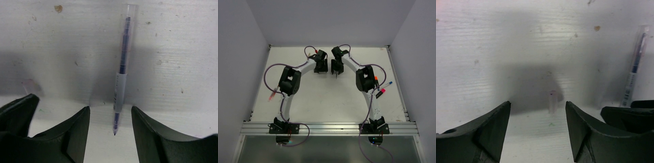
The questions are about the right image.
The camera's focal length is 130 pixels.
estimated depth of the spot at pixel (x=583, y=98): 165 mm
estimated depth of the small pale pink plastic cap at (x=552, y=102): 159 mm
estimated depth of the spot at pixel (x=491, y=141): 95 mm
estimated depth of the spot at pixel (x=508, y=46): 131 mm
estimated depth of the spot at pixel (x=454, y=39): 121 mm
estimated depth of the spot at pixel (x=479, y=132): 78 mm
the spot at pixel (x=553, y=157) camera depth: 188 mm
